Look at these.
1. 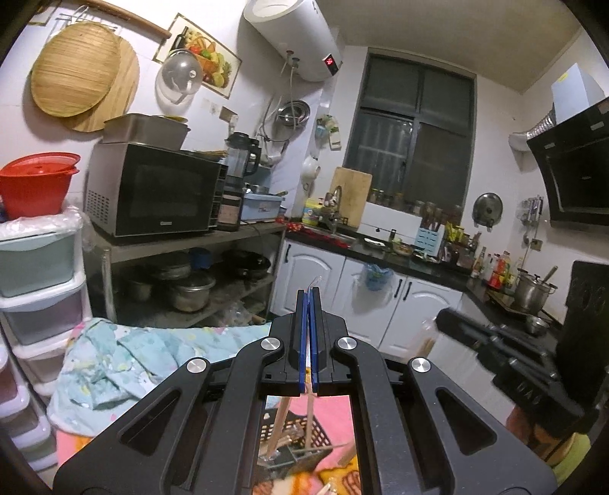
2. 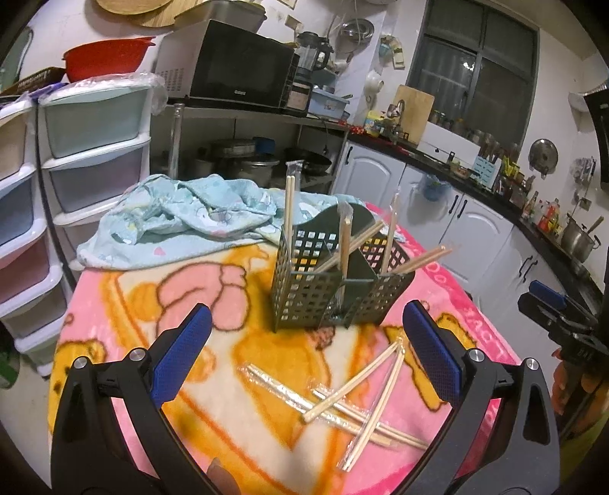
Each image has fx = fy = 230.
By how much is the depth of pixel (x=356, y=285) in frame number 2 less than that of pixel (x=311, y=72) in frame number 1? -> 115 cm.
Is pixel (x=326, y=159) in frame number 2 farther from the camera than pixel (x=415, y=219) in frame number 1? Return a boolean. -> False
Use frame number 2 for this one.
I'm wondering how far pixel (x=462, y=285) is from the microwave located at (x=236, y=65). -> 174 cm.
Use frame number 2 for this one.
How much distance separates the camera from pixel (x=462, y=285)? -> 134 cm.
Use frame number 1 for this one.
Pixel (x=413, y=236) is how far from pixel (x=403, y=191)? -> 40 cm.
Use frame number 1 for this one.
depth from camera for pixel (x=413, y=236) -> 179 cm.
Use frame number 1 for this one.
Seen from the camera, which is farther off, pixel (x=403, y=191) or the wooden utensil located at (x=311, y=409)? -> Pixel (x=403, y=191).
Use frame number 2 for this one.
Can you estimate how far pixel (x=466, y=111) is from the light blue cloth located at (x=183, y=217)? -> 217 cm.
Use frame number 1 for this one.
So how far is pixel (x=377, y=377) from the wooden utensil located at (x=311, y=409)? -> 34 cm.
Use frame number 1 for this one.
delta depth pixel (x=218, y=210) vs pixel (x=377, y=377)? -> 84 cm.
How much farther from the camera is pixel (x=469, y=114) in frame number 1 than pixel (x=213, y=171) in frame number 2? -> 62 cm.
